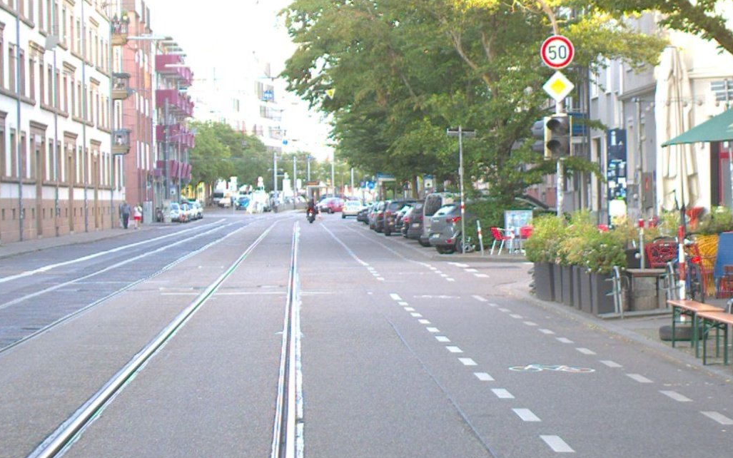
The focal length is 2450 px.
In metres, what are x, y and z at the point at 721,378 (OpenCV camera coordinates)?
(3.12, 1.30, 21.50)

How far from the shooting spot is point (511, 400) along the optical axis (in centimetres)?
1891

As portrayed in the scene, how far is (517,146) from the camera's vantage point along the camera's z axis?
67424 millimetres

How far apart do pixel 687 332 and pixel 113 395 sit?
30.3 ft

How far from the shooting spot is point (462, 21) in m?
67.5

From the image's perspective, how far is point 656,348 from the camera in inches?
1026

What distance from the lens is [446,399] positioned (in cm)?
1898

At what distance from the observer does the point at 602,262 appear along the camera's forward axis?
35396 mm

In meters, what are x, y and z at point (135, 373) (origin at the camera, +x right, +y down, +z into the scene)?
(-2.08, 1.29, 21.94)

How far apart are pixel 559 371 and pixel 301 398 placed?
3.81 metres

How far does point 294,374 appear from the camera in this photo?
21.6 meters

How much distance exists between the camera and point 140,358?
24.1 meters

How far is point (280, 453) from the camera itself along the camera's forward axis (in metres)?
14.9

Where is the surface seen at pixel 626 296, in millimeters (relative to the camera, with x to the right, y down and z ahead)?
(3405, 875, 32120)

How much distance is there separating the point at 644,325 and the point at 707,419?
489 inches
